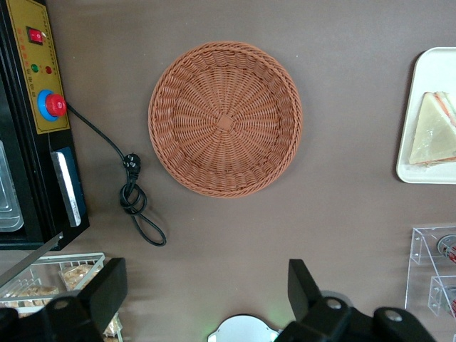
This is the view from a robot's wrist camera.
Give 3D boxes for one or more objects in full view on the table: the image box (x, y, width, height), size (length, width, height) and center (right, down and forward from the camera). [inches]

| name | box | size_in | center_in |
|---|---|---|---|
| round wicker basket | [148, 41, 155, 156] | [11.1, 11.0, 2.3] | [-0.2, -3.7, 21.6] |

